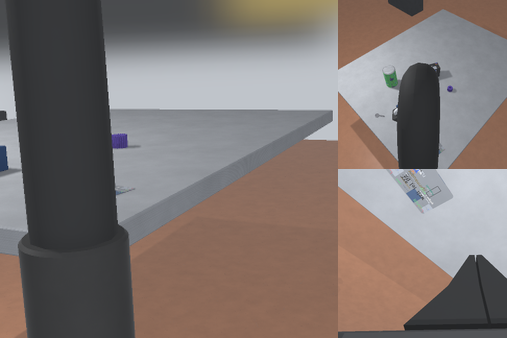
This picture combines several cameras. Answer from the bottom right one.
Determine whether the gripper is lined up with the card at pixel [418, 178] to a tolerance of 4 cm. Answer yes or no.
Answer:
No.
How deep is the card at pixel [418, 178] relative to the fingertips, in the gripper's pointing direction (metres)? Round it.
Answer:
0.19 m.
